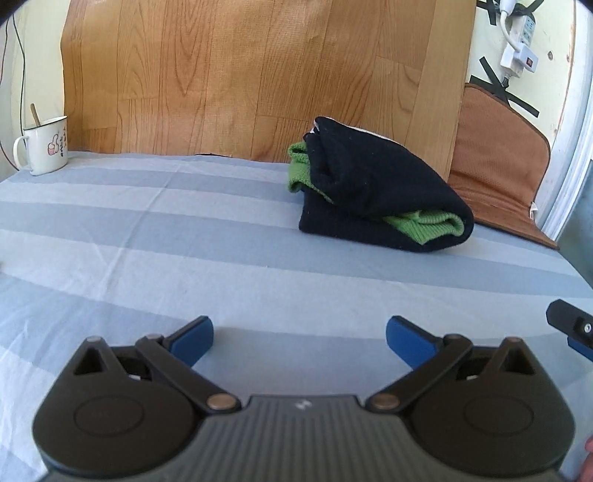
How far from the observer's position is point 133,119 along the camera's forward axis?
1.173 ft

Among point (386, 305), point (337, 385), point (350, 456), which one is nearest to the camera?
point (350, 456)

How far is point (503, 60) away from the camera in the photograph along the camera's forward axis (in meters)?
0.313

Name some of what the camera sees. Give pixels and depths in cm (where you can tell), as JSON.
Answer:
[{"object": "wooden board", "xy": [259, 74], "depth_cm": 34.6}, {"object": "striped sheet", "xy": [156, 230], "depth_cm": 20.7}, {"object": "white mug", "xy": [45, 145]}]

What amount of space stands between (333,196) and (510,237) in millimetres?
341

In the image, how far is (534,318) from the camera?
0.200 meters

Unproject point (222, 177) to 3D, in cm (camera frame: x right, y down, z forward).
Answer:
(-10.2, -10.0, 32.4)

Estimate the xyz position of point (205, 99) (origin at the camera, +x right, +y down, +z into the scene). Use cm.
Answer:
(-15.4, -24.4, 36.0)

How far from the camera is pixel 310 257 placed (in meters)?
0.214

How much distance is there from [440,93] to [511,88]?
0.640ft

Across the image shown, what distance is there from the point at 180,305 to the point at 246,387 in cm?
6.6

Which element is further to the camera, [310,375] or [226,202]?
[226,202]

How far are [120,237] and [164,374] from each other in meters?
0.172

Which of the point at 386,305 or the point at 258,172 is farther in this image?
the point at 258,172

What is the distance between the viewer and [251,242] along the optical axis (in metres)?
0.217

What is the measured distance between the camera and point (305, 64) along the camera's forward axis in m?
0.341

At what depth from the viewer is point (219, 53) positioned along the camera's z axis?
31.7 cm

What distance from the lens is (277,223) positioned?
247 mm
